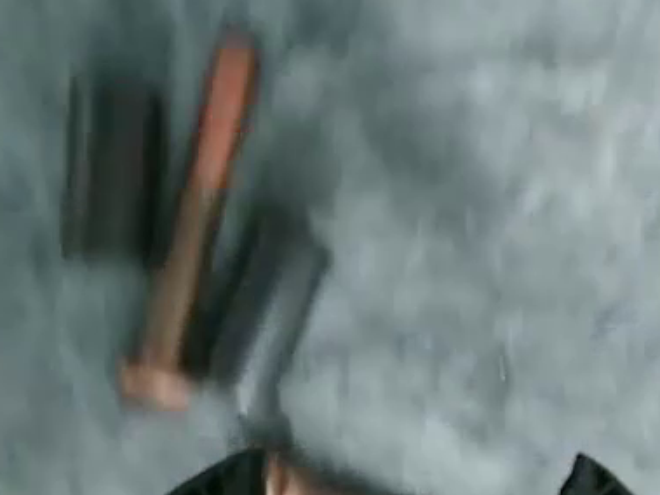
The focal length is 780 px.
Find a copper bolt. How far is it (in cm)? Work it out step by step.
Location: (154, 379)
Edges: (149, 406), (226, 37)
Span in pixels = sqrt((226 - 149)^2 + (406 - 37)^2) = 377 px
True span: about 7.6 cm
Distance = focal length * true span / span in pixels = 780 * 7.6 / 377 = 15.7 cm
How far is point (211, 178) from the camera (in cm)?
15.9
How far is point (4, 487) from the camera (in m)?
0.18
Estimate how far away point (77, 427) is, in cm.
17.4
